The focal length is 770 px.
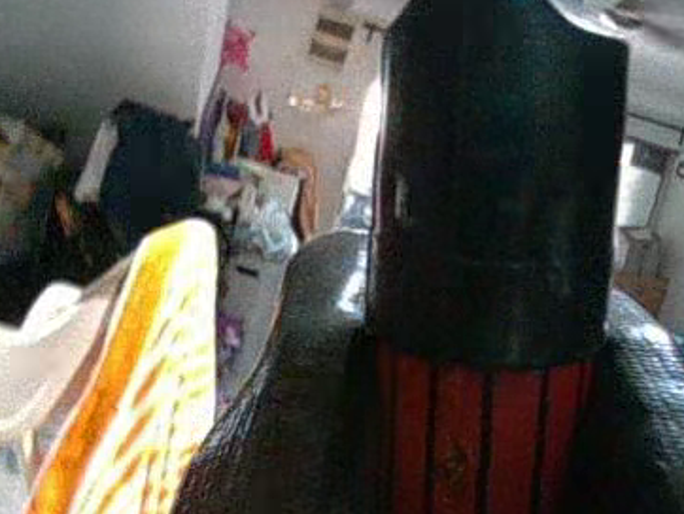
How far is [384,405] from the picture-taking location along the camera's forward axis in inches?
2.70

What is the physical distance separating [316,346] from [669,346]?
0.110 ft

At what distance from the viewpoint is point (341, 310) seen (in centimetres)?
7.1

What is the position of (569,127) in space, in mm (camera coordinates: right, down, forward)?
(19, -11, 61)

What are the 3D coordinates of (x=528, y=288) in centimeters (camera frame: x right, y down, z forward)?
(1.5, 0.3, 6.3)

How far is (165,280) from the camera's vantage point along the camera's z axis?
1.184 metres

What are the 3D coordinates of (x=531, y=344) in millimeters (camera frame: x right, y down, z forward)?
(16, 7, 64)

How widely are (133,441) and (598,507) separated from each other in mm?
1194

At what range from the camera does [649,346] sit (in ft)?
0.227

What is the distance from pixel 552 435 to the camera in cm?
6.6

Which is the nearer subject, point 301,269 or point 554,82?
point 554,82

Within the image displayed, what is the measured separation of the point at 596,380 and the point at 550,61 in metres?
0.029

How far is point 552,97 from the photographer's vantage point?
60mm

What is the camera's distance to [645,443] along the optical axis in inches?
2.35

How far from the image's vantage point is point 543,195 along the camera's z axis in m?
0.061

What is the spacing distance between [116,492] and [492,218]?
1210 millimetres

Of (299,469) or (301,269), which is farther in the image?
(301,269)

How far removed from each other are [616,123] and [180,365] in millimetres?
1234

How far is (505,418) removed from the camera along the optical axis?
0.065 metres

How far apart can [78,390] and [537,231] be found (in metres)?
1.171
